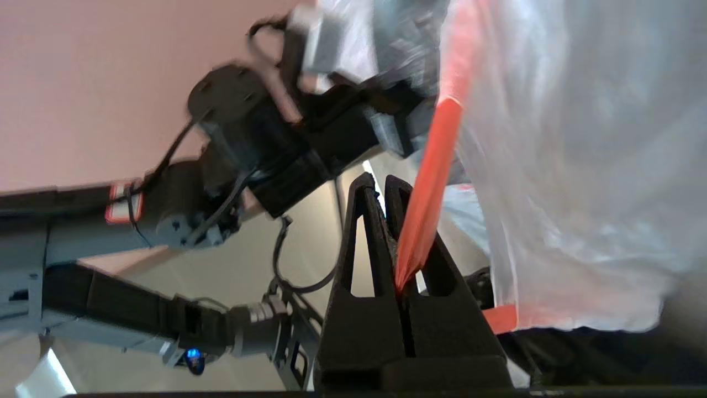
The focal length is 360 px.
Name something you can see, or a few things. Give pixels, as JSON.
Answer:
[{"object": "orange-red drawstring", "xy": [436, 160]}]

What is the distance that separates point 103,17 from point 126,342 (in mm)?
480

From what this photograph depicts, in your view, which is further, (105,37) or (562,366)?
(105,37)

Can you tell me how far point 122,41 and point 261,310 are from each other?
1.597ft

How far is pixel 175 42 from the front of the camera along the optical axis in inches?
23.44

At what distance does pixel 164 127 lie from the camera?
24.19 inches

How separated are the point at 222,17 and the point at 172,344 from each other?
0.538m

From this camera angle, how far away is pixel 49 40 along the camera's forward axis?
521 millimetres

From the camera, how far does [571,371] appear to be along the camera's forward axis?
15.69 inches

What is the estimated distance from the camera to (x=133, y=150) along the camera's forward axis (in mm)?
600

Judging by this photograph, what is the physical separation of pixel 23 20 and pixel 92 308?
0.425 meters

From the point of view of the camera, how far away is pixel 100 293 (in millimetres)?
425

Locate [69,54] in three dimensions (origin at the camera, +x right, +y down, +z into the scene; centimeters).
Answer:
(-43.0, -22.1, 53.5)

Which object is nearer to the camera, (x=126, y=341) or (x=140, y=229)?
(x=140, y=229)

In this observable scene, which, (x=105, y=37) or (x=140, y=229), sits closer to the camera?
(x=140, y=229)

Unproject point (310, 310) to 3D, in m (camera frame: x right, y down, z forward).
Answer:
(-0.074, 0.184, 0.596)

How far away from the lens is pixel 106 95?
1.858 ft

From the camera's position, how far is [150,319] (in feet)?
1.564
